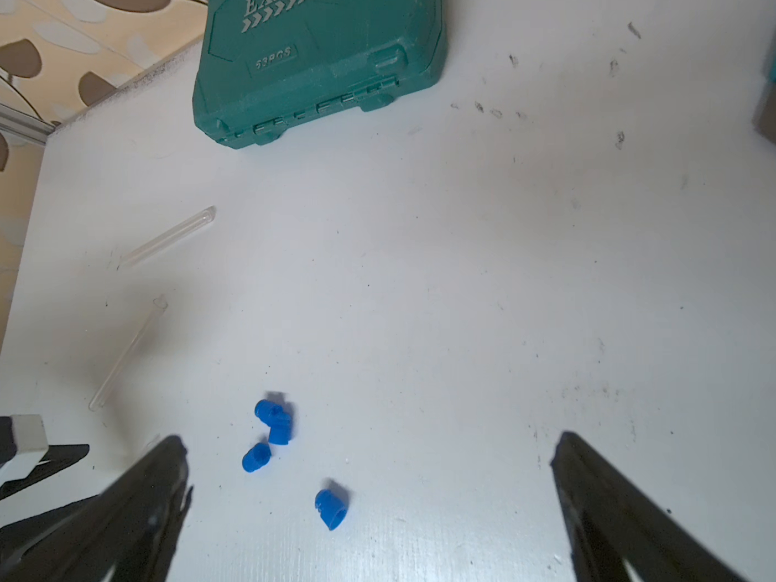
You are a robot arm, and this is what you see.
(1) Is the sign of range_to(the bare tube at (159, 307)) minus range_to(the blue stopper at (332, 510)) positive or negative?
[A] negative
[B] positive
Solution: B
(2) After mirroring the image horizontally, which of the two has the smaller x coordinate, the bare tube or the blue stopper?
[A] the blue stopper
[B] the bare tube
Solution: A
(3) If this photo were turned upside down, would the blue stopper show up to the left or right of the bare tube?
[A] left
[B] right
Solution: A
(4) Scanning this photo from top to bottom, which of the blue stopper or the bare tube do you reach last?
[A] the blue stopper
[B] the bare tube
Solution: A
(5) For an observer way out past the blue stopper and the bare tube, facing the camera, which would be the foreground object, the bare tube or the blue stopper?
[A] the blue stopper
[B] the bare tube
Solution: B
